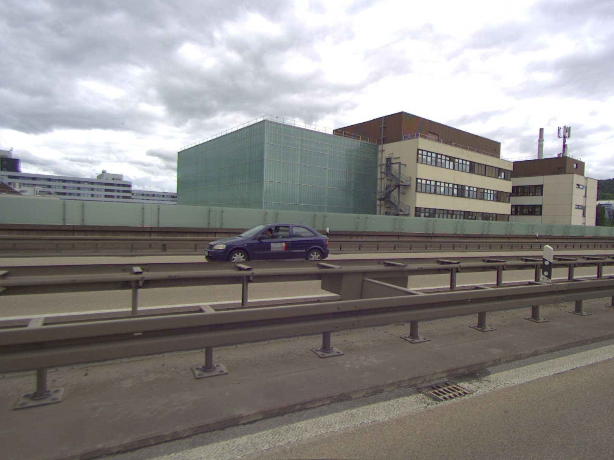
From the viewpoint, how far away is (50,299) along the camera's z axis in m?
5.98

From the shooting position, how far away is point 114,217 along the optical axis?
17151mm

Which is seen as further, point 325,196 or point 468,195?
point 468,195

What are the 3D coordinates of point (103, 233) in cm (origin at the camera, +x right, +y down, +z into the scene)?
(-832, 13, 1579)

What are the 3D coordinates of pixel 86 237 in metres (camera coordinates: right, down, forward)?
(-8.86, 0.27, 15.59)

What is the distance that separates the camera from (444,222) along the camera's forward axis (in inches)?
1065

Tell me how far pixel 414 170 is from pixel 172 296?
54122 mm

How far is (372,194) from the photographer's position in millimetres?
62562

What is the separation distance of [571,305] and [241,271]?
606 cm

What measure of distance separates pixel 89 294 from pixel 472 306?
6.06 meters

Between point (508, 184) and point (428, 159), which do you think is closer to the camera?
point (428, 159)

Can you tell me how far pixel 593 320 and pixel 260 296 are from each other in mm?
5536

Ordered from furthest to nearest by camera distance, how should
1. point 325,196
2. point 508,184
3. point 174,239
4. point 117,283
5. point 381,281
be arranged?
point 508,184 → point 325,196 → point 174,239 → point 381,281 → point 117,283

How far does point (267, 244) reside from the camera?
11925mm

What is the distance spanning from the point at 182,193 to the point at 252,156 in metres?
28.1

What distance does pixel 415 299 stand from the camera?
176 inches

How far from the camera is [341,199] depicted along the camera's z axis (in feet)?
192

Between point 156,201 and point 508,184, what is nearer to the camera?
point 156,201

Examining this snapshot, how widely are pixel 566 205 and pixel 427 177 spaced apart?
121 feet

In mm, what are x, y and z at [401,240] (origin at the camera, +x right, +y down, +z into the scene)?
(5878, 645, 23223)

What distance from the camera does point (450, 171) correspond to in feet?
203

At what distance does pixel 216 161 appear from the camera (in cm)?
6155

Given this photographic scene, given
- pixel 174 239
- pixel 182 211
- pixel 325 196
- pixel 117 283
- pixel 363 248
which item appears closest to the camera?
pixel 117 283
